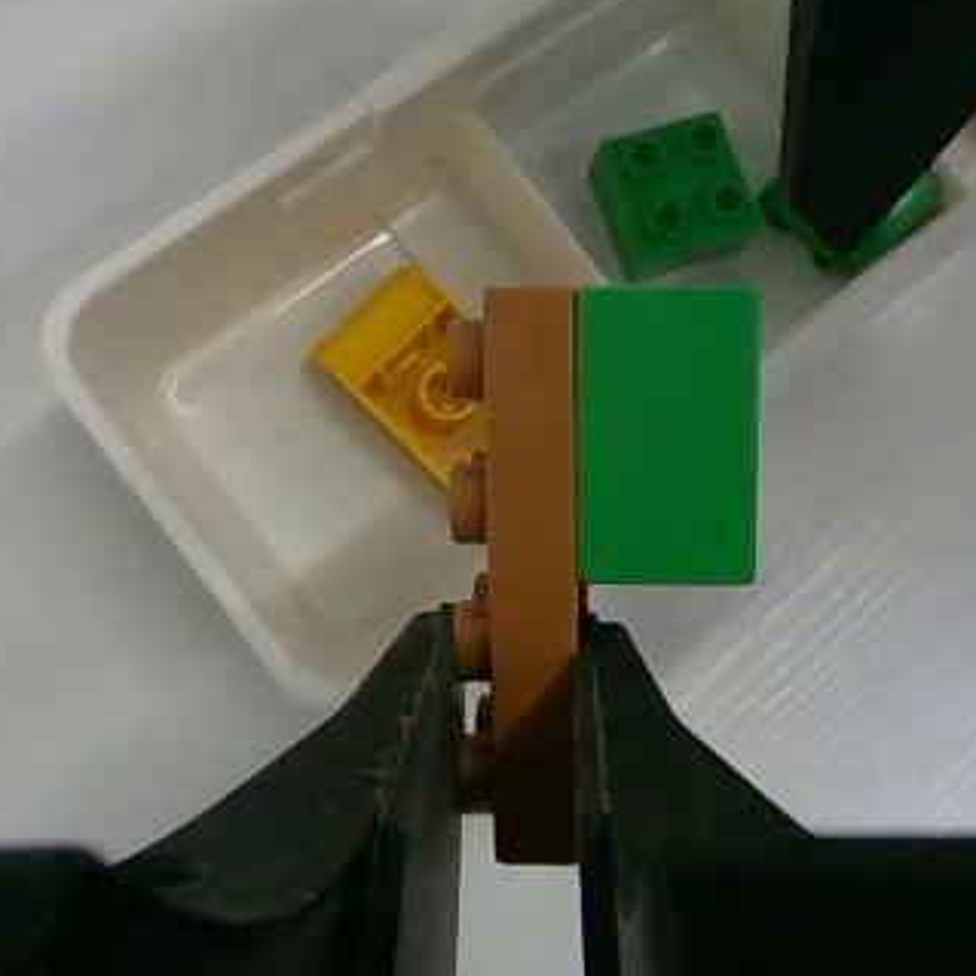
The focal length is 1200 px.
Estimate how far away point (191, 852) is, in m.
0.08
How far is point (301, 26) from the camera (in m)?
0.30
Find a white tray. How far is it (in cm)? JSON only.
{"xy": [307, 524], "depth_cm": 28.3}
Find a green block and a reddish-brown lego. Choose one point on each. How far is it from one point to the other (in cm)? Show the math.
Green block: pixel (668, 356), depth ≈ 12.1 cm
Reddish-brown lego: pixel (512, 503), depth ≈ 12.3 cm
Gap in the image plane ≈ 2.2 cm
Depth gap = 12.3 - 12.1 = 0.2 cm
Straight-line distance = sqrt(gap in the image plane^2 + depth gap^2) = sqrt(2.2^2 + 0.2^2) = 2.2 cm
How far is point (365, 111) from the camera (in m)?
0.24
